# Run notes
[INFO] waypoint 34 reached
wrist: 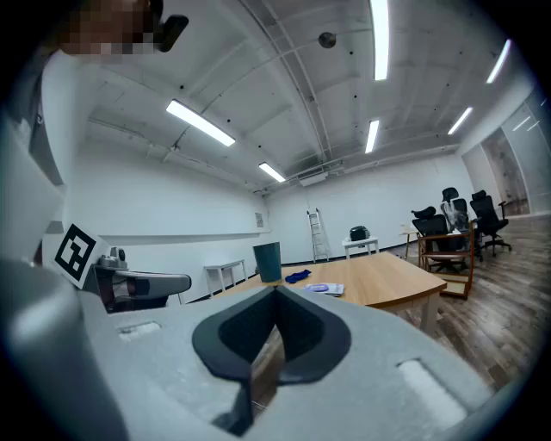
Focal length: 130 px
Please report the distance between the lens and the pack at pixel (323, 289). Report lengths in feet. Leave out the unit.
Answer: 1.7
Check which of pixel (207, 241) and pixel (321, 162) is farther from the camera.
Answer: pixel (321, 162)
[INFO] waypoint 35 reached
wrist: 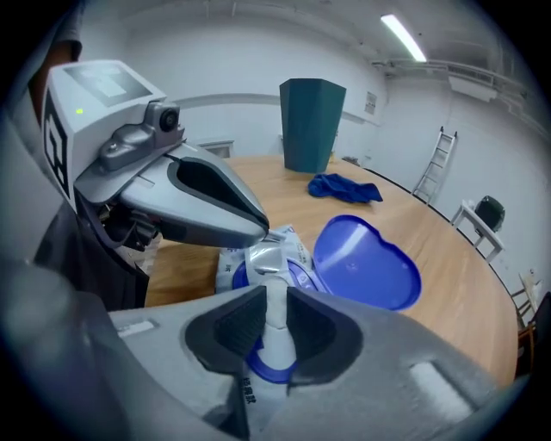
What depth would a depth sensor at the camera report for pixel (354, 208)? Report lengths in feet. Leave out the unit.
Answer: 0.9
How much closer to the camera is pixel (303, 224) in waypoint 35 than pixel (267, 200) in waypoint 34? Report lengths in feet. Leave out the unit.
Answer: 17.0
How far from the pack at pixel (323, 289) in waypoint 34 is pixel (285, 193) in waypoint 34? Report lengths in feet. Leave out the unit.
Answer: 15.5
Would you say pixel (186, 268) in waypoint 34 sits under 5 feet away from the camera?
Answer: no
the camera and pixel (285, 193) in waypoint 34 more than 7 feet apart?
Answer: yes
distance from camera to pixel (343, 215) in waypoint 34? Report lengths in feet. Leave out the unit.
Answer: 13.1
